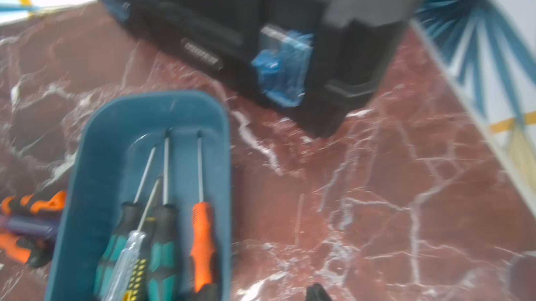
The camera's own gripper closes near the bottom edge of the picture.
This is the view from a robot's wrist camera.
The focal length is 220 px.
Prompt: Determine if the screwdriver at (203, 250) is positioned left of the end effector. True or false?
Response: true

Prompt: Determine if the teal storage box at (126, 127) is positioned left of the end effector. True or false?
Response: true

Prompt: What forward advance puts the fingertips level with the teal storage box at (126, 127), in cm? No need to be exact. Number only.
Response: 21

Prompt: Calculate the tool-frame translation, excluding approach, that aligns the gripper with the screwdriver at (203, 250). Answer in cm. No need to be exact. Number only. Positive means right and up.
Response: -6, -9

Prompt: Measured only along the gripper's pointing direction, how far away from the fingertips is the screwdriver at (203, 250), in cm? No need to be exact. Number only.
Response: 11

